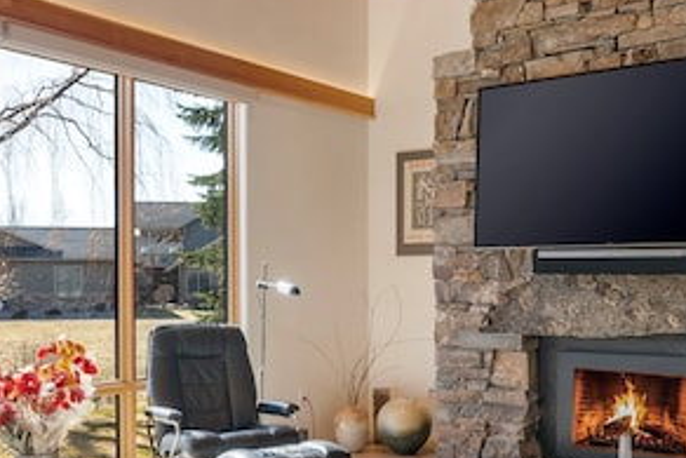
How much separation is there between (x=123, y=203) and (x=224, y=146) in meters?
0.86

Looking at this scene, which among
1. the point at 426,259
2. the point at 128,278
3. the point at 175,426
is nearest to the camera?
the point at 175,426

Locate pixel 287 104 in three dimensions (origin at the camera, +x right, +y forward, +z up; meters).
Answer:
(-0.37, 5.75, 0.84)

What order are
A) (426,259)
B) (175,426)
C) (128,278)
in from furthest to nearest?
(426,259), (128,278), (175,426)

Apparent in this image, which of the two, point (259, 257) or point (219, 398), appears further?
point (259, 257)

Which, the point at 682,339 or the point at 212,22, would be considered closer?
the point at 682,339

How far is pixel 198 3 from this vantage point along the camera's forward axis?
5166 millimetres

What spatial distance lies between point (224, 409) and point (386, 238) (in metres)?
2.23

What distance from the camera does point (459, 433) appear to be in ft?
15.9

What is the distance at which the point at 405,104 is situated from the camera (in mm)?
6235

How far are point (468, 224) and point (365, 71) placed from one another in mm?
1944

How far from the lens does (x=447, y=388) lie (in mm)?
4944

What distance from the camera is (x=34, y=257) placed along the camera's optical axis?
14.7ft

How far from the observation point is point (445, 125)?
5.05 m

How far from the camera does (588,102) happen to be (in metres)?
4.39

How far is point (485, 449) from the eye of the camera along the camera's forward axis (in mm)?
4750

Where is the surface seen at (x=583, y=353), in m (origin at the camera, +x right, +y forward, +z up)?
(1.37, 4.64, -0.71)

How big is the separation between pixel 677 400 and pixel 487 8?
2488 mm

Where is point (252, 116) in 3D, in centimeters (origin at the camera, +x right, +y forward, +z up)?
(-59, 554, 74)

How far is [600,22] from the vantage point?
14.9 ft

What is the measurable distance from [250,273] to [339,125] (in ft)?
4.59

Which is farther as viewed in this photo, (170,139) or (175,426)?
(170,139)

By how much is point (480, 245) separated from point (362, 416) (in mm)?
1746
